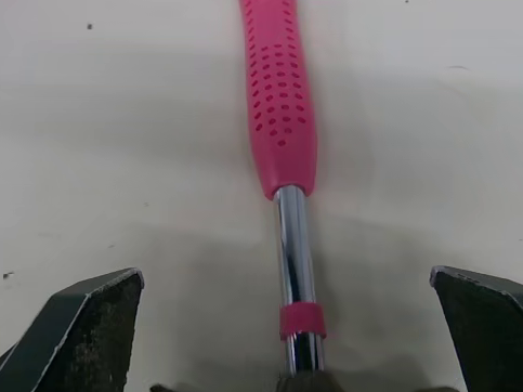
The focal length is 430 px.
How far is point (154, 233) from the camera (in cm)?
13.2
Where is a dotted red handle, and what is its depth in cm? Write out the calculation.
Pixel: (280, 107)
Edges: (248, 98), (309, 91)
Size in pixels = √((309 - 248)² + (98 - 91)²) = 61 px
True size ≈ 2.1 cm
Depth = focal length · true size / size in pixels = 430 · 2.1 / 61 = 14.8 cm
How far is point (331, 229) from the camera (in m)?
0.128
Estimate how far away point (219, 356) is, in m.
0.113
